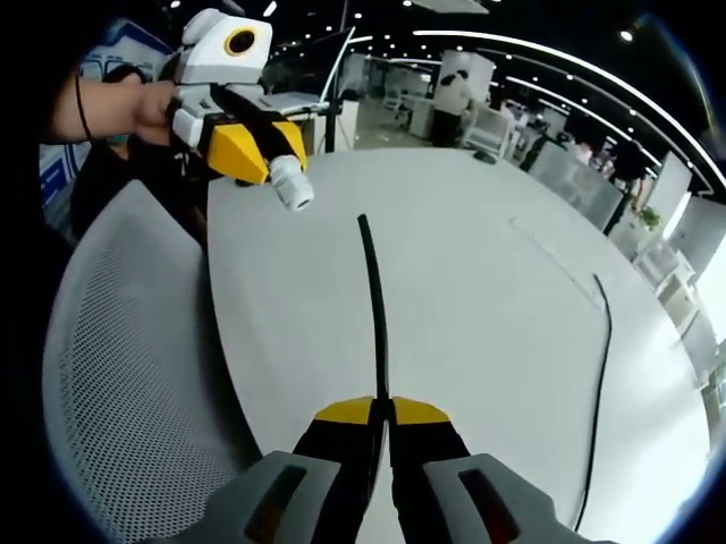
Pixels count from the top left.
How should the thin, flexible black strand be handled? Grip it gently and avoid kinking it.
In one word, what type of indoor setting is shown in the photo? Office
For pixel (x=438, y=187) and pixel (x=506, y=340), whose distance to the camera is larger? pixel (x=438, y=187)
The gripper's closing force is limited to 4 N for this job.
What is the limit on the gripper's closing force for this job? The gripper's closing force is limited to 4 N.
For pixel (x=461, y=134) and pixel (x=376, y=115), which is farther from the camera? pixel (x=376, y=115)
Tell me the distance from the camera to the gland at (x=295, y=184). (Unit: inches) 4.6 inches
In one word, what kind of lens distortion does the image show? Fisheye
